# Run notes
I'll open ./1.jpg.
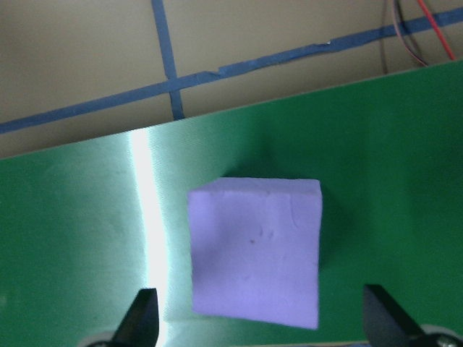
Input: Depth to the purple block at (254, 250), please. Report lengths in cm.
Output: 15.7
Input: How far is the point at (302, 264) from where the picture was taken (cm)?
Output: 15.3
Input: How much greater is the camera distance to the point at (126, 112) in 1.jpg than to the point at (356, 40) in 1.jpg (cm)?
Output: 4.5
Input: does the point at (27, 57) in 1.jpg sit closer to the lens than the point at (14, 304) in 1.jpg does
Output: no
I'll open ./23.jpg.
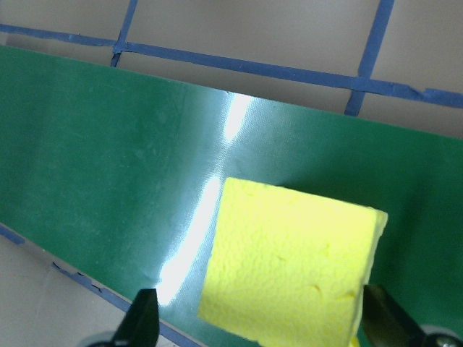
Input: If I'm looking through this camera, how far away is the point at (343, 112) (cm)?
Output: 24.7
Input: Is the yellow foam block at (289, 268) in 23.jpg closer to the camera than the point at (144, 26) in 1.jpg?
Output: yes
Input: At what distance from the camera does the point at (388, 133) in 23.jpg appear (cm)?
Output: 16.7
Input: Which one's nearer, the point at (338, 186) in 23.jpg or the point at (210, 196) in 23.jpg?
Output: point at (338, 186) in 23.jpg
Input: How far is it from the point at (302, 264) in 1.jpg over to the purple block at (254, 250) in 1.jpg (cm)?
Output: 2.2
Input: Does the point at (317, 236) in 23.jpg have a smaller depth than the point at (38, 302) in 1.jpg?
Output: yes
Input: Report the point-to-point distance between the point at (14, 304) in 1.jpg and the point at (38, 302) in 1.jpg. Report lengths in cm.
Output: 2.3
